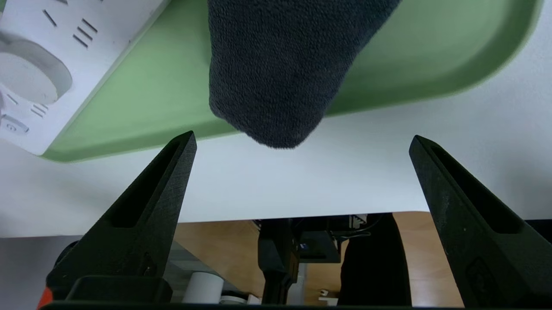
If I'm looking through this camera, how far away is the cloth @ column 284, row 64?
=> I'd say 0.111 m.
If I'm looking through this camera, how far away is the surface at column 361, row 33?
=> I'd say 0.102 m.
If I'm looking through this camera, how far away is the surface at column 183, row 70?
=> I'd say 0.181 m.
